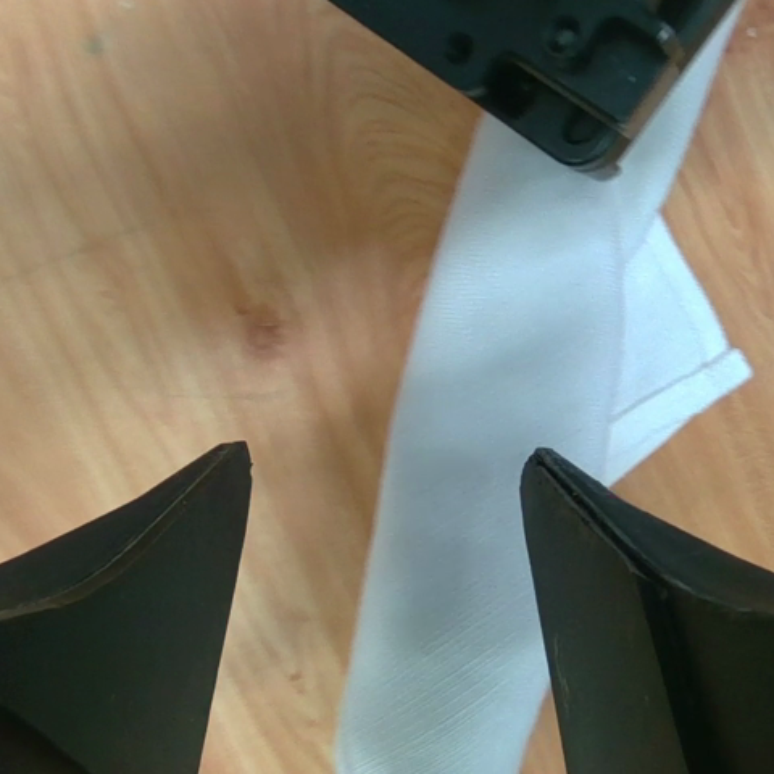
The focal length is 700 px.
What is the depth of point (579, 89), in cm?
8.1
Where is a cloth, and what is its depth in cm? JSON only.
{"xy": [571, 355], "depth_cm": 19.5}
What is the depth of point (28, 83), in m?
0.185
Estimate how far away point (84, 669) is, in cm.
7.1
